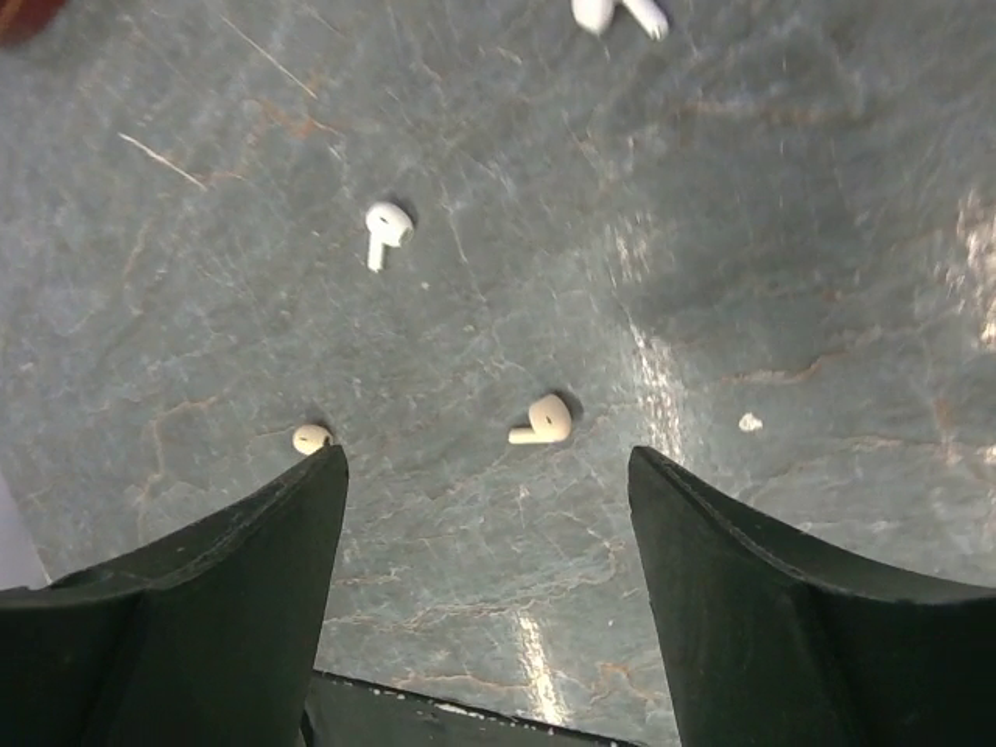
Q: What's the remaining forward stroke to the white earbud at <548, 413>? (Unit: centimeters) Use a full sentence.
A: To be level with the white earbud at <548, 413>, the gripper must still advance 5.9 cm.
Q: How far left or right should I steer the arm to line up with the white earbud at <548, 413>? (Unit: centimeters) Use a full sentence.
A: The side offset from the fingertips to the white earbud at <548, 413> works out to 2.3 cm to the right.
